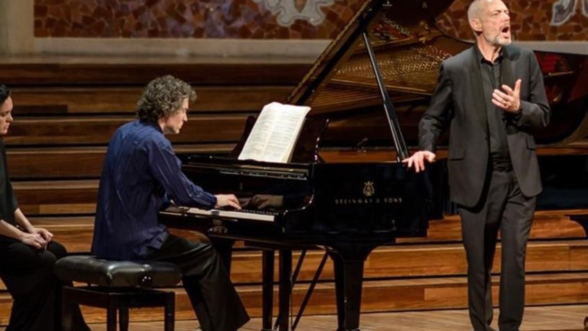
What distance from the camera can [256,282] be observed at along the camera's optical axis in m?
13.9

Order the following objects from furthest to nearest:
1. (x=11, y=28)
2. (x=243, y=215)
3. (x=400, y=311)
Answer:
(x=11, y=28)
(x=400, y=311)
(x=243, y=215)

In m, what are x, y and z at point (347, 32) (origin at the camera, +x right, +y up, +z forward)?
(0.20, 0.50, 11.57)

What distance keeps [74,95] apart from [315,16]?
4.98 metres

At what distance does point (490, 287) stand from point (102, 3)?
930cm

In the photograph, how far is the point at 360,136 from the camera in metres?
14.9

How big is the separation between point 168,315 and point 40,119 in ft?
16.2

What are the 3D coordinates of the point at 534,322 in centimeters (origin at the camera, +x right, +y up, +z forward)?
(105, -68, 1340)

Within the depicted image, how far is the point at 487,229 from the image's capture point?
11.3 meters

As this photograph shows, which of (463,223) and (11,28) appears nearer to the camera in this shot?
(463,223)

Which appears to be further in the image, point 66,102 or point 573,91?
point 66,102

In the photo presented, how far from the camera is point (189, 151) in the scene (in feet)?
50.5

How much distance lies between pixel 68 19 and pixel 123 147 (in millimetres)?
9108

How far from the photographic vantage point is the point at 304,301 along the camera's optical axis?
12026 millimetres

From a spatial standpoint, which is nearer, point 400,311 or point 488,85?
point 488,85

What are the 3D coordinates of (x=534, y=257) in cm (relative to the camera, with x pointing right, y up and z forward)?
(113, -43, 1450)

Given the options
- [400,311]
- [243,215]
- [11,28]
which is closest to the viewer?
[243,215]

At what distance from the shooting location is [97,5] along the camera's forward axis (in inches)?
801

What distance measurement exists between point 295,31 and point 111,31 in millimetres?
1314

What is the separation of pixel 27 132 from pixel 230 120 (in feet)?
3.75

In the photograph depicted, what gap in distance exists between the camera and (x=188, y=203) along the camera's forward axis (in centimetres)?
1117

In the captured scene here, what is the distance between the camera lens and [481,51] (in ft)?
36.9

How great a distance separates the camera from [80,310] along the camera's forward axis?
12.4m
